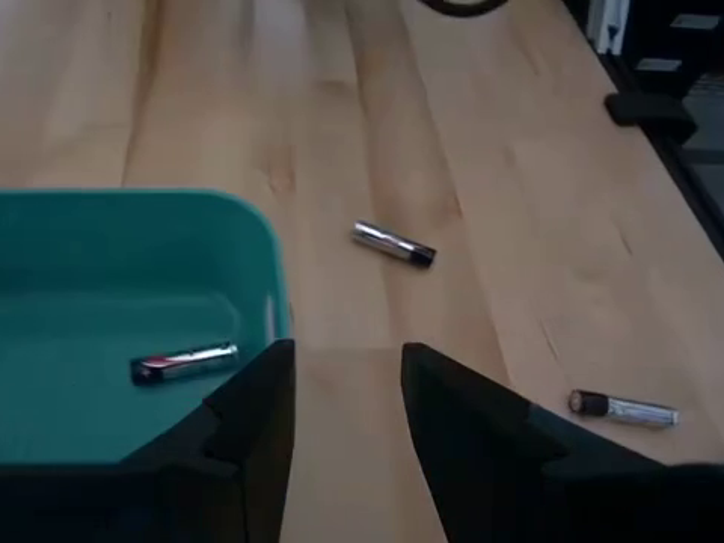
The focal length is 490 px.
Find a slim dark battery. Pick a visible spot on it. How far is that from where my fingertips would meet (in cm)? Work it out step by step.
Where the fingertips would meet: pixel (347, 361), depth: about 11.0 cm
Slim dark battery: pixel (210, 359), depth: about 20.3 cm
Ahead = object depth - fingertip depth = 20.3 - 11.0 = 9.3 cm
Right of the fingertips: about -4.8 cm
Down from the fingertips: about 1.6 cm
Straight-line distance = sqrt(ahead^2 + right^2 + down^2) = sqrt(9.3^2 + (-4.8)^2 + 1.6^2) = 10.6 cm
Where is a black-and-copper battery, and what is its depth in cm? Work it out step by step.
Position in the image: (374, 236)
Edge pixels: (355, 228), (433, 260)
Size in the image = sqrt((433 - 355)^2 + (260 - 228)^2) = 84 px
Actual size: about 4.2 cm
Distance from the camera = focal length * actual size / size in the image = 490 * 4.2 / 84 = 24.5 cm
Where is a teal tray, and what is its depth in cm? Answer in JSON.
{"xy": [29, 287], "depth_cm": 20.8}
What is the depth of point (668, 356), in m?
0.238
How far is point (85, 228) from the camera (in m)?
0.189
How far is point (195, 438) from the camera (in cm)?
6.3
